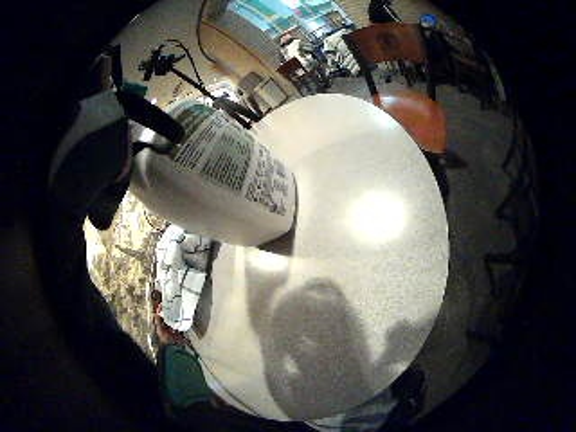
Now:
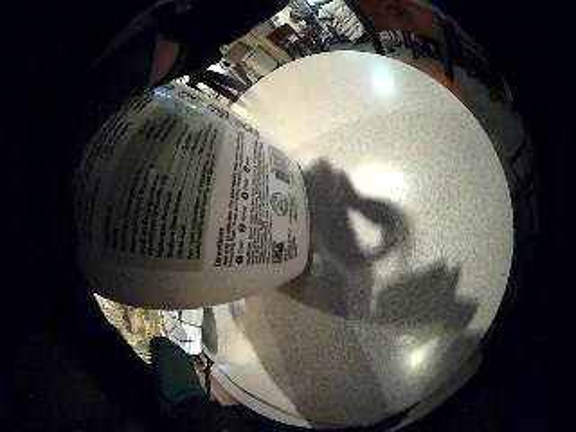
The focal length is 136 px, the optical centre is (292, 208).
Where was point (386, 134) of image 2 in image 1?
[340, 143]
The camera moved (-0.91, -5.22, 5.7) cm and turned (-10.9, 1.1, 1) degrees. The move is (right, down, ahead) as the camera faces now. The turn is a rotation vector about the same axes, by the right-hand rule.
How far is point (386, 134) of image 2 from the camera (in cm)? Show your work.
Same point in image 1: (340, 143)
Lens distortion: too large to triangulate
Depth by eye ≈ 6.7 cm
